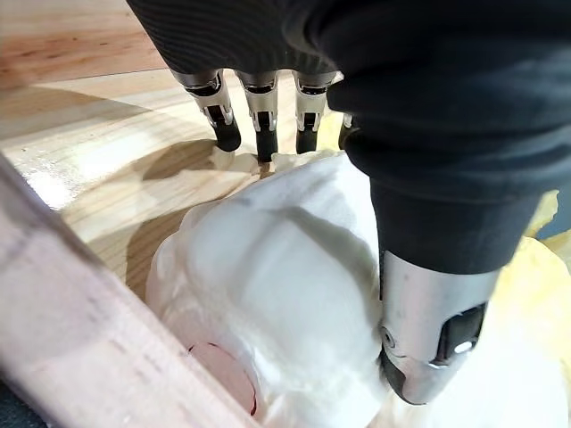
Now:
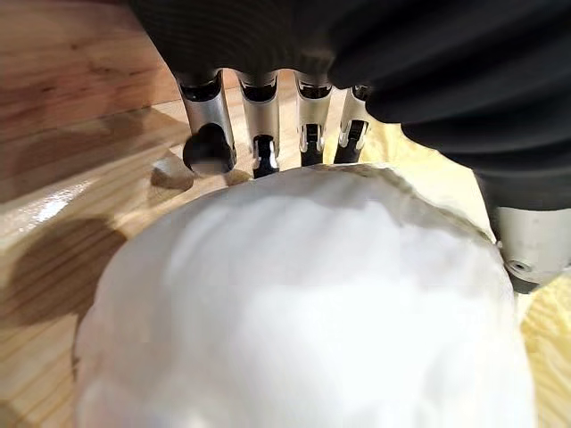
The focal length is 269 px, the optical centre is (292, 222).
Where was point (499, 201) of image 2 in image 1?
on the gripper
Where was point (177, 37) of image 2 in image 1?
on the gripper
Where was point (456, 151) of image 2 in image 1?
on the gripper
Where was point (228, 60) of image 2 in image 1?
on the gripper
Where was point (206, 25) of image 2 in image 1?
on the gripper
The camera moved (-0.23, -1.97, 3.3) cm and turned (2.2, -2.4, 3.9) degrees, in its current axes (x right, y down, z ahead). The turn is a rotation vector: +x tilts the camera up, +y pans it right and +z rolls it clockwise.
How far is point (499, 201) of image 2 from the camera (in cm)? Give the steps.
In image 1: it moves with the camera, so can't triangulate
Depth by eye: about 8.0 cm
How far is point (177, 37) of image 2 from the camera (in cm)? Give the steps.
In image 1: it moves with the camera, so can't triangulate
Depth by eye: about 6.7 cm
